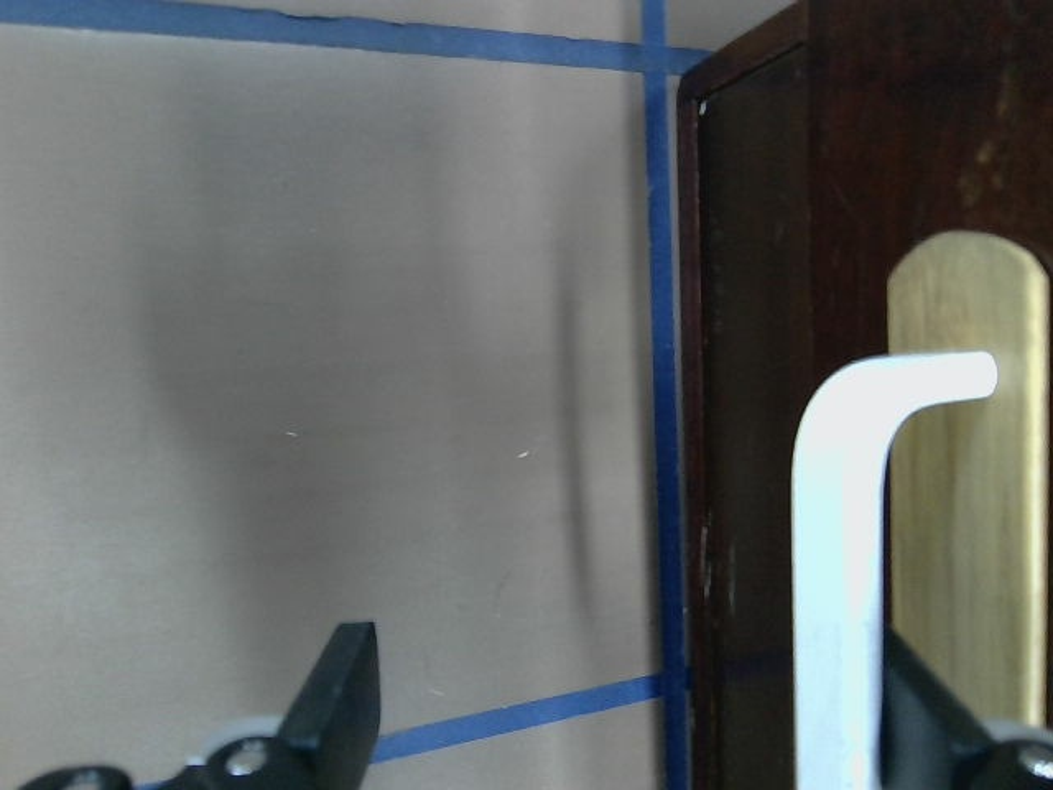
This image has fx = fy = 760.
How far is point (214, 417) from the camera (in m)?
0.240
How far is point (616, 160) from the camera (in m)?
0.284
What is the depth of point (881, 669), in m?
0.129
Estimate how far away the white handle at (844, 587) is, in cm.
13.8
